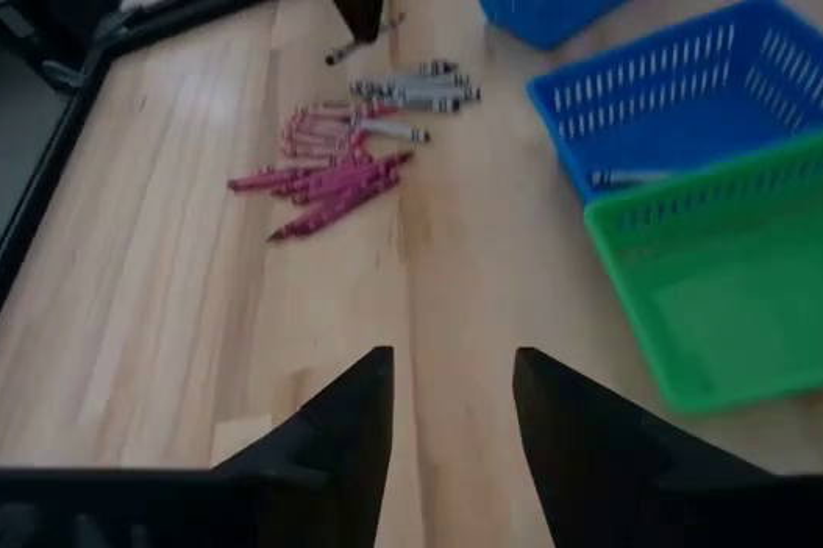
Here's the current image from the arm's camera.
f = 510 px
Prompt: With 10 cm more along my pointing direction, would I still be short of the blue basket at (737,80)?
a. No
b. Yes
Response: b.

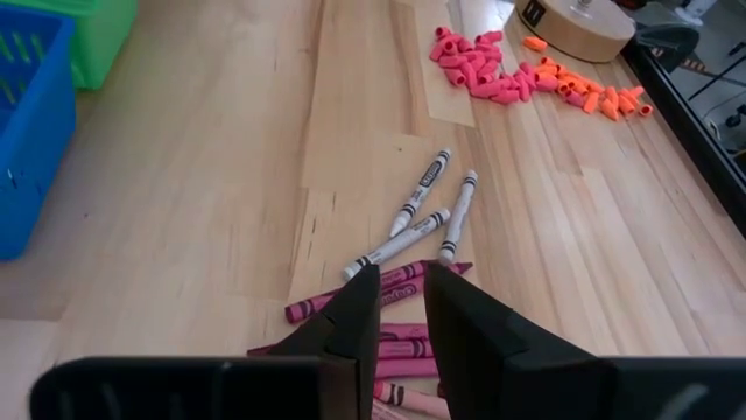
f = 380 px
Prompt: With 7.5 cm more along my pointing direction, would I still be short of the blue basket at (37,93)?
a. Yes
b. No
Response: b.

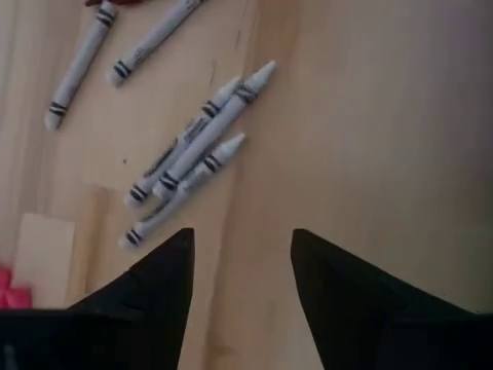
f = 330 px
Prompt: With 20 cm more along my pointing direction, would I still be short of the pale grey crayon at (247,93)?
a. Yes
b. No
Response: b.

